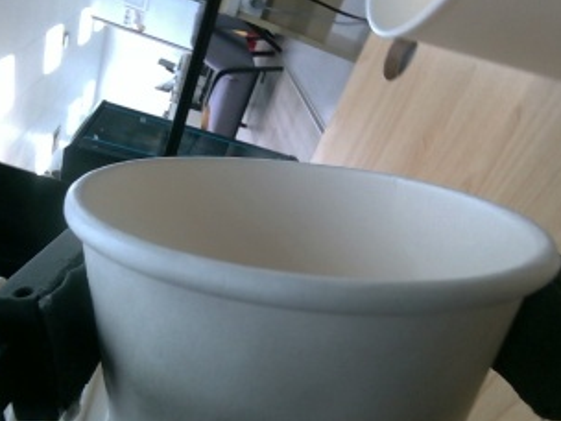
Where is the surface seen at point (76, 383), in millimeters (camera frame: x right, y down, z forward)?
(-35, 30, 66)

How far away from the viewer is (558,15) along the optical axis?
16.2cm

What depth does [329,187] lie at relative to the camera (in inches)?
4.57

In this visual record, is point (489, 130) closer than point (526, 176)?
No

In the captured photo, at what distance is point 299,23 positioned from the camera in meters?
1.480

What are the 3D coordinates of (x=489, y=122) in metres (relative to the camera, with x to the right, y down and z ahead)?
(0.130, -0.055, 0.260)

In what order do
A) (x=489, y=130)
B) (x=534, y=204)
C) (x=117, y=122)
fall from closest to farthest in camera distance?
1. (x=534, y=204)
2. (x=489, y=130)
3. (x=117, y=122)

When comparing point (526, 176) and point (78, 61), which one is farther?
point (78, 61)

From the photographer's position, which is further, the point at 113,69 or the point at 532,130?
the point at 113,69

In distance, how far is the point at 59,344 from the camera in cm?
6.2

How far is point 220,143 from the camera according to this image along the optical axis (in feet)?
6.728

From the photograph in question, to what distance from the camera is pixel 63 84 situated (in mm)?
4066

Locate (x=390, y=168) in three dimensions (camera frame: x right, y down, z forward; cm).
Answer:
(9.2, -3.5, 34.9)

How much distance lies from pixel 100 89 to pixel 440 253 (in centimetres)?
483.1

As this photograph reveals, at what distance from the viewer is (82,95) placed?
422.5cm

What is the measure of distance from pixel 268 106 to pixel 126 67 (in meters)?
1.963

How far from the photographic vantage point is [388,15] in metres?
0.190

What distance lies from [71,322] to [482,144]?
0.261 metres

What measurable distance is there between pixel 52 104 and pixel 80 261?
475.2 centimetres

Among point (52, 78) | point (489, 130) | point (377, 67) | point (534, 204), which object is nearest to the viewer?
point (534, 204)

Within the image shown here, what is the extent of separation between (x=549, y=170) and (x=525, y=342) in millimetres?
177

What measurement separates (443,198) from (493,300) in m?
0.054

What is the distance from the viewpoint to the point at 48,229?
133.7cm
